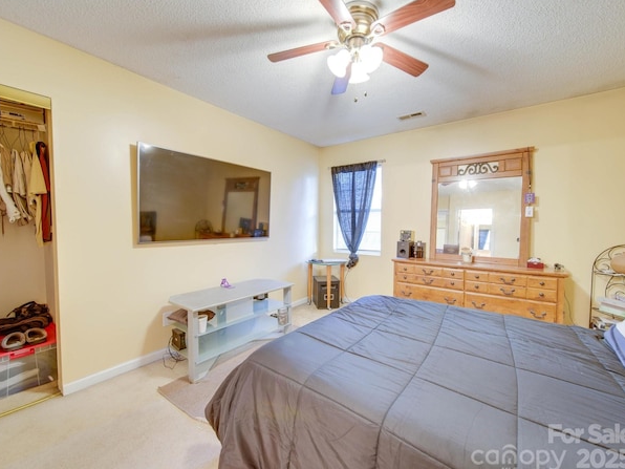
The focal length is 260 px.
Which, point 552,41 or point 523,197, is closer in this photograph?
point 552,41

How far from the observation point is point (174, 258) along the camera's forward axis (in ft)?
8.80

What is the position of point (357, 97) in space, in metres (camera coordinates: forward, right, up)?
(2.63, 0.46, 1.40)

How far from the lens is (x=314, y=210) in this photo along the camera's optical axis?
174 inches

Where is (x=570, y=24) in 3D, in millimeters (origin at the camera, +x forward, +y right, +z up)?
(1619, 1680, 1359)

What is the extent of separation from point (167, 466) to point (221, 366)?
978 millimetres

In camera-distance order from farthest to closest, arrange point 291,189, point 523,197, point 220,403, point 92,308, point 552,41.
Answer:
point 291,189 > point 523,197 > point 92,308 > point 552,41 > point 220,403

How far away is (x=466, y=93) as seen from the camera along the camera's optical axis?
2523 millimetres

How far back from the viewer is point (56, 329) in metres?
2.19

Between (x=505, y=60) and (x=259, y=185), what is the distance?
2733 mm

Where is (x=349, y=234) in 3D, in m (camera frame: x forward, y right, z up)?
(4.09, 0.60, 0.00)

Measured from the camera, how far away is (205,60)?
2138 millimetres

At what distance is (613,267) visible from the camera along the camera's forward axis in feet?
7.38

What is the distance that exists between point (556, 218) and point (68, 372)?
4670 mm

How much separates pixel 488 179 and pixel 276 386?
3.20 m

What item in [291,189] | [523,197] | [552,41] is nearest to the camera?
[552,41]

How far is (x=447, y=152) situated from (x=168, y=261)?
11.5ft

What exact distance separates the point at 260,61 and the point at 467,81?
1835 mm

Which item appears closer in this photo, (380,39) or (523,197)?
(380,39)

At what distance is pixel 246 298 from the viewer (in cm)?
271

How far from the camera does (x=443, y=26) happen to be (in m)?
1.69

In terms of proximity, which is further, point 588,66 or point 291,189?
point 291,189

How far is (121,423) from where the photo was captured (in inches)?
69.7
